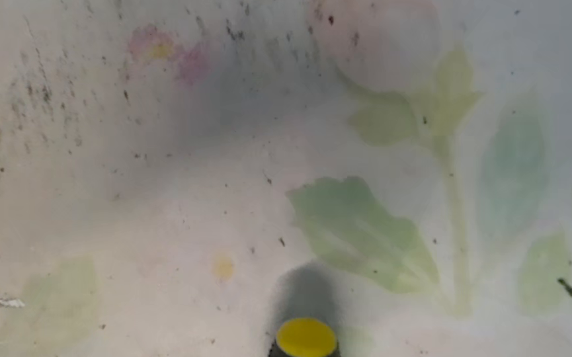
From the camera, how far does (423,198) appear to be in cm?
15.1

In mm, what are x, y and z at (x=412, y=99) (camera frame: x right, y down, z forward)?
(39, -24, 146)

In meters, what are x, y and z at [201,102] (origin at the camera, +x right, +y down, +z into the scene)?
(-0.029, -0.024, 0.147)

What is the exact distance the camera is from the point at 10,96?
145 mm

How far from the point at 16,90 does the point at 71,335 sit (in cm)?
8.6

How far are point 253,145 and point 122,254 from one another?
6.0cm

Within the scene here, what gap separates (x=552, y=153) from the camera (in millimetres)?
149

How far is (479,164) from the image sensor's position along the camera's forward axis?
0.490 ft

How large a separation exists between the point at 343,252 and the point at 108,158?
8.6cm

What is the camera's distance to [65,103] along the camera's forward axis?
0.15 metres

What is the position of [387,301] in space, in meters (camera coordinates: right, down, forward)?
(0.032, 0.037, 0.157)

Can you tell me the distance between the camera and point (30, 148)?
0.15 metres

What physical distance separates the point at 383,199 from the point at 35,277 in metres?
0.13

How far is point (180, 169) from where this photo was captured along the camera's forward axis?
150mm

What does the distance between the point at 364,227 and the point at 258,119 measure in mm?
48

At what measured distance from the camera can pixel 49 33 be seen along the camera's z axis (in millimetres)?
142

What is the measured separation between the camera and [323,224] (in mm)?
153
